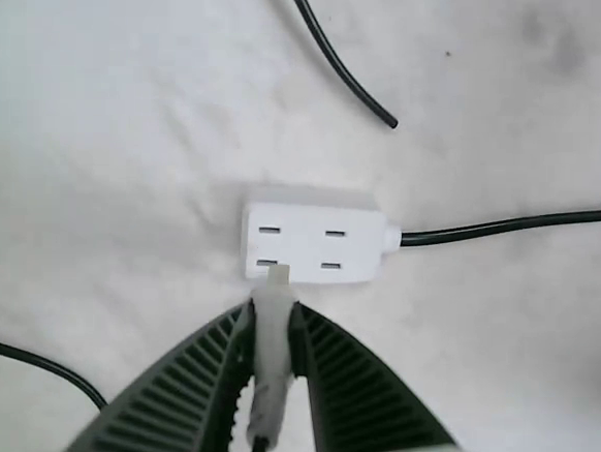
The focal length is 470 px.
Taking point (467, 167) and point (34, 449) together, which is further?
point (34, 449)

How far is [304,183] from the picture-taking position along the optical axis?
15.2cm

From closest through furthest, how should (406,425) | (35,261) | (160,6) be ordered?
(406,425) < (160,6) < (35,261)

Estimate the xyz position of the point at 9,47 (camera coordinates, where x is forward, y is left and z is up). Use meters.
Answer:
(0.126, 0.080, 0.049)

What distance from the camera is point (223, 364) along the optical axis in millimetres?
102

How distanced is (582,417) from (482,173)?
151 millimetres

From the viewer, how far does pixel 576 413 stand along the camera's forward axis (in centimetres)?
22.6

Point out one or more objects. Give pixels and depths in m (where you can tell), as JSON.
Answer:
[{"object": "white rectangular plastic outlet block", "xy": [311, 243], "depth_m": 0.161}, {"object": "black cord", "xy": [497, 226]}, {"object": "white moulded two-prong plug", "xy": [271, 345], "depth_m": 0.123}]

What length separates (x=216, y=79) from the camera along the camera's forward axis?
134mm

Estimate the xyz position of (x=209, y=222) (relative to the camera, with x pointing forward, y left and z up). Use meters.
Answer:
(0.158, 0.031, 0.001)

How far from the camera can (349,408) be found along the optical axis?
9.2 centimetres

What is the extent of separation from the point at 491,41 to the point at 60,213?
0.14 metres

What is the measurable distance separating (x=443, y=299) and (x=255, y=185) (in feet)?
0.28

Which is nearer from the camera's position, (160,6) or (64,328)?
(160,6)

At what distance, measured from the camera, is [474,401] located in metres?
0.22

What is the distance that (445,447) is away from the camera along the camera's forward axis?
0.08 meters

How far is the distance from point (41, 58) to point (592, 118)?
0.16 m

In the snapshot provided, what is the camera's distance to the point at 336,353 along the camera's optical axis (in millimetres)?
108
